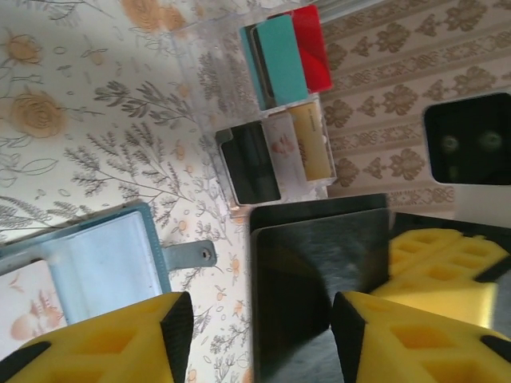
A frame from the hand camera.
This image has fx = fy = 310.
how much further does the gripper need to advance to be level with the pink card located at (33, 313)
The pink card located at (33, 313): 4.8 centimeters.
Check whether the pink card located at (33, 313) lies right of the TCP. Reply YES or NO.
NO
